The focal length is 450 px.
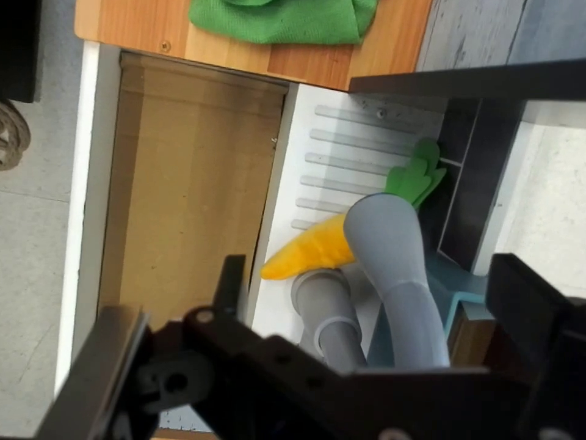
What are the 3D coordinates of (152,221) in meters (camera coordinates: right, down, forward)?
(-0.137, 0.001, 0.439)

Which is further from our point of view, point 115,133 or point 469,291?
point 115,133

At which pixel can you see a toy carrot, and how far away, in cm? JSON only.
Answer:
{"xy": [311, 247], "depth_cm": 34.2}

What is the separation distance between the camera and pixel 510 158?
26.6 cm

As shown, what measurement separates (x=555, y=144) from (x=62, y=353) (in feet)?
1.694

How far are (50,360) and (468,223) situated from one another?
964mm

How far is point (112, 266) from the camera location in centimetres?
44.1

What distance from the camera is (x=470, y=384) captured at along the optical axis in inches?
3.39

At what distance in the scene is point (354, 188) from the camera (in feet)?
1.195

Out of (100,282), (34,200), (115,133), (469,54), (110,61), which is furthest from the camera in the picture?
(34,200)

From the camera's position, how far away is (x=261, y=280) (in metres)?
0.376

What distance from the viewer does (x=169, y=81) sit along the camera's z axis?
40.5 centimetres

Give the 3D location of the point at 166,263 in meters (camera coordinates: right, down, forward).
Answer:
(-0.127, 0.044, 0.451)

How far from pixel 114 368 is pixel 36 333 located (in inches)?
39.93

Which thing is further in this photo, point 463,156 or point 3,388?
point 3,388

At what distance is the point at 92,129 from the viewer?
0.338 meters

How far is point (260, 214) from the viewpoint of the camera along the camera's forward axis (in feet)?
1.523

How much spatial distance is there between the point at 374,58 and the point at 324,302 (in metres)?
0.186
